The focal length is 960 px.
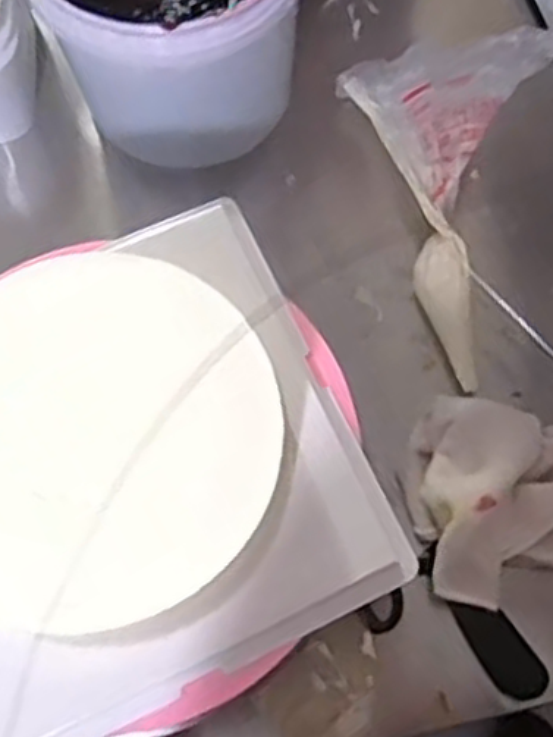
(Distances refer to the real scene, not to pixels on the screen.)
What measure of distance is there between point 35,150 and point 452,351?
1.407 ft

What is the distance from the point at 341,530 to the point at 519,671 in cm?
19.4

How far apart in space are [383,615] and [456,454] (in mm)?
120

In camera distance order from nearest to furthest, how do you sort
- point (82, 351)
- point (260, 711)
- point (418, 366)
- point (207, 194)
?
1. point (82, 351)
2. point (260, 711)
3. point (418, 366)
4. point (207, 194)

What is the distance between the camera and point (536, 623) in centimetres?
81.8

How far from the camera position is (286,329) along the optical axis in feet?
1.925

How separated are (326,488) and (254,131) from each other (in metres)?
0.328

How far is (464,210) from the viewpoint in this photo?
31.28 inches

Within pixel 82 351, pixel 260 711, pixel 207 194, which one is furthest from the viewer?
pixel 207 194

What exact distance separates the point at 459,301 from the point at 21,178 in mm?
423

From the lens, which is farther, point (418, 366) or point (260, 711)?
point (418, 366)

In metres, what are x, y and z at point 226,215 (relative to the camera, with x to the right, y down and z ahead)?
(-0.031, -0.097, 0.608)

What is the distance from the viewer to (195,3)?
689mm

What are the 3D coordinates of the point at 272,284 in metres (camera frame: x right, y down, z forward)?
(-0.002, -0.053, 0.601)

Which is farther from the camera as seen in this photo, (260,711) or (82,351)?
(260,711)

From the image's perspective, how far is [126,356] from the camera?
507 mm

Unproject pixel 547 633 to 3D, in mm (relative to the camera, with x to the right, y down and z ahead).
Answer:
(229, 222, 812)

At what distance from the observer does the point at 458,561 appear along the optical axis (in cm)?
64.2

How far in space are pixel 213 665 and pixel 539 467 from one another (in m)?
0.274

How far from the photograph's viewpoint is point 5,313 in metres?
0.504

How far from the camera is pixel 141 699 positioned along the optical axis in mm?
532

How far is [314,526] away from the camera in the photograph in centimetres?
54.8
